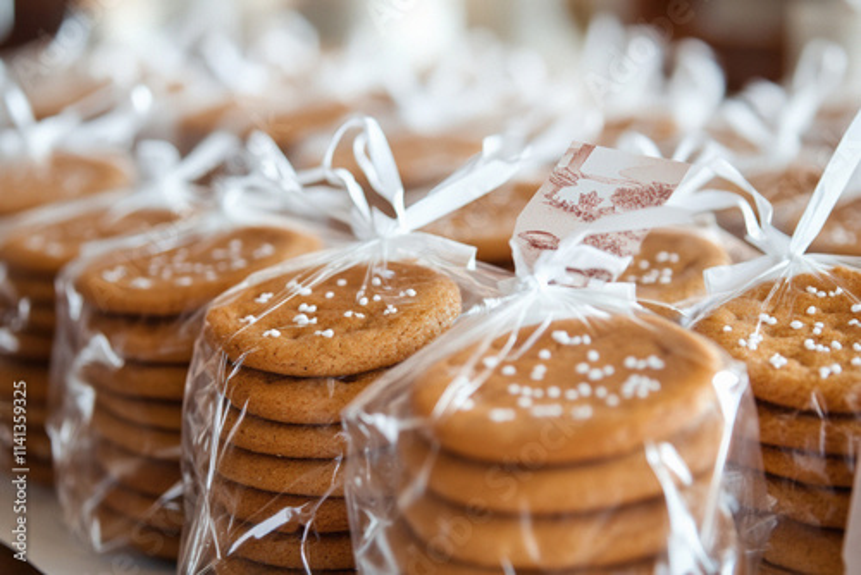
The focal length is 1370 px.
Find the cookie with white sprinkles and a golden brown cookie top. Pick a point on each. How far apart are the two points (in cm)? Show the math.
Cookie with white sprinkles: pixel (334, 319), depth ≈ 39.0 cm
Golden brown cookie top: pixel (570, 391), depth ≈ 33.3 cm
Difference in the image plane ≈ 6.3 cm
Depth difference = 39.0 - 33.3 = 5.7 cm
Distance = √(difference in the image plane² + depth difference²) = √(6.3² + 5.7²) = 8.5 cm
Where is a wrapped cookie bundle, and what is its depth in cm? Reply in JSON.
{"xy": [145, 358], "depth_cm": 44.2}
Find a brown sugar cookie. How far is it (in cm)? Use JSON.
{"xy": [557, 479], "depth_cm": 31.6}
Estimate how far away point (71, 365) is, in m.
0.476
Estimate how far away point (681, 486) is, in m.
0.323
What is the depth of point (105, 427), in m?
0.452
